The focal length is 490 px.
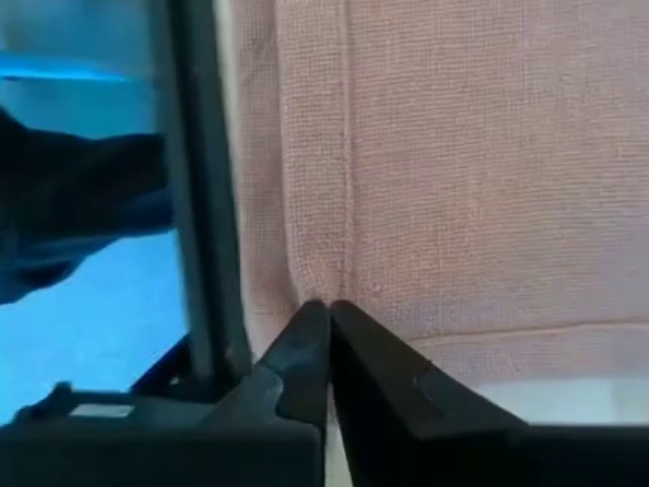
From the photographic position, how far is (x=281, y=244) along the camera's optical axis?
0.127 m

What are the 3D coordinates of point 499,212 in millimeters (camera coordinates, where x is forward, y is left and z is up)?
(124, -43, 8)

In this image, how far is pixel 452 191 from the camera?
123 mm

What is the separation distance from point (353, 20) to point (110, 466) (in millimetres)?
110

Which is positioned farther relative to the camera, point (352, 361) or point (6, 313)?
point (6, 313)

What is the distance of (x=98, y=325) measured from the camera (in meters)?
0.922

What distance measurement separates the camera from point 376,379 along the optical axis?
0.236 ft

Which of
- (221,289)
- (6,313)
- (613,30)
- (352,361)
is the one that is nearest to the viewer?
(352,361)

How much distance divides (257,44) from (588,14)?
7.7 centimetres

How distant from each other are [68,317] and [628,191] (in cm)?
100.3

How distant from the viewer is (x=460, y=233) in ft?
0.408

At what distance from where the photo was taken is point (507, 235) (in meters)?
0.125

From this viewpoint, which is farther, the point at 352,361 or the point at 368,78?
the point at 368,78

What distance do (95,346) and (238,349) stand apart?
0.911m

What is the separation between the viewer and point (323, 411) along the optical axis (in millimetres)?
61

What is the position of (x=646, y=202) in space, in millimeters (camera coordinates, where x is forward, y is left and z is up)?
(121, -76, 10)

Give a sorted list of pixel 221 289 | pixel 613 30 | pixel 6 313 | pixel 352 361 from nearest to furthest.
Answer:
pixel 352 361, pixel 613 30, pixel 221 289, pixel 6 313

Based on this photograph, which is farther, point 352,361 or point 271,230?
point 271,230

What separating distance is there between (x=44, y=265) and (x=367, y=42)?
1.194ft

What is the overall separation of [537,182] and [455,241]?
0.024 metres

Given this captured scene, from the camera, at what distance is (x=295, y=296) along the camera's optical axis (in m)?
0.130

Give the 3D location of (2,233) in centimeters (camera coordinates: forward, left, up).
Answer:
(33.9, 23.7, 0.7)

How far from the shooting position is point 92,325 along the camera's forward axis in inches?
36.37
